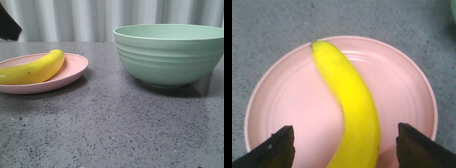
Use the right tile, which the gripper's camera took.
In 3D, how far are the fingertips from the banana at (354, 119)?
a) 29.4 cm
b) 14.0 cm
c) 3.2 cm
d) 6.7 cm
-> d
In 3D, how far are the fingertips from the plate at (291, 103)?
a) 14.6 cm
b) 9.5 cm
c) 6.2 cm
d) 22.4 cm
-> a
